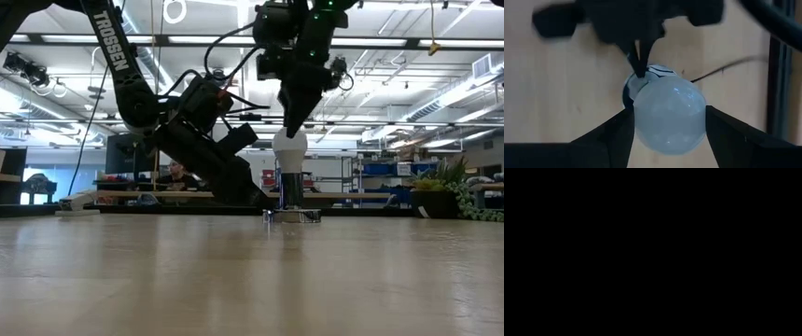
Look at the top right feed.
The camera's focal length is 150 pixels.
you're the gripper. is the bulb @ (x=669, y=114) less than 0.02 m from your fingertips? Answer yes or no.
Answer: yes
